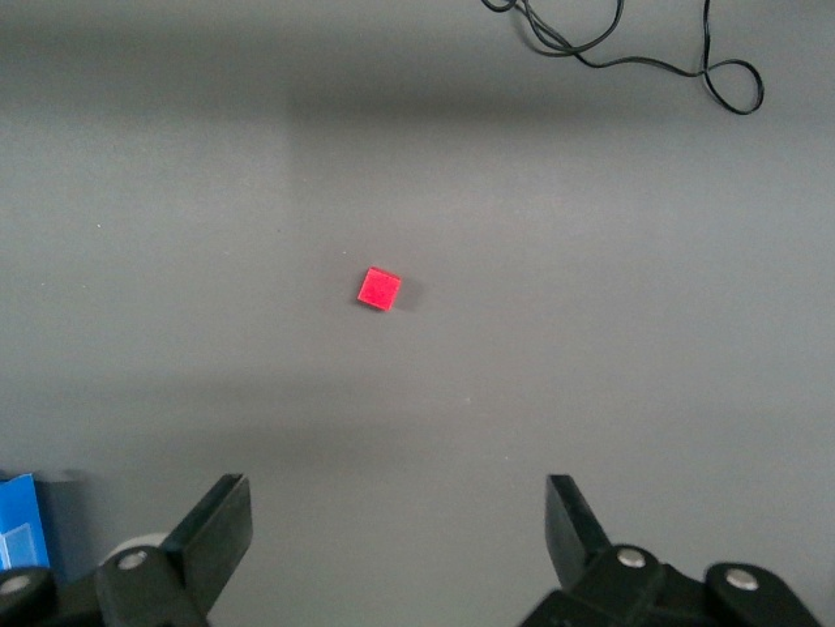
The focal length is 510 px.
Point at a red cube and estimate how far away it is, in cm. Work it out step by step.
Position in the image: (379, 293)
Edges: (373, 306), (386, 272)
Apparent span = √((386 - 373)² + (306 - 272)²) = 36 px
Real span ≈ 4.0 cm
Distance = focal length · real span / apparent span = 510 · 4.0 / 36 = 56.7 cm
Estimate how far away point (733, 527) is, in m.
0.63
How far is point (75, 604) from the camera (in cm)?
10.1
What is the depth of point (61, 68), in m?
0.53
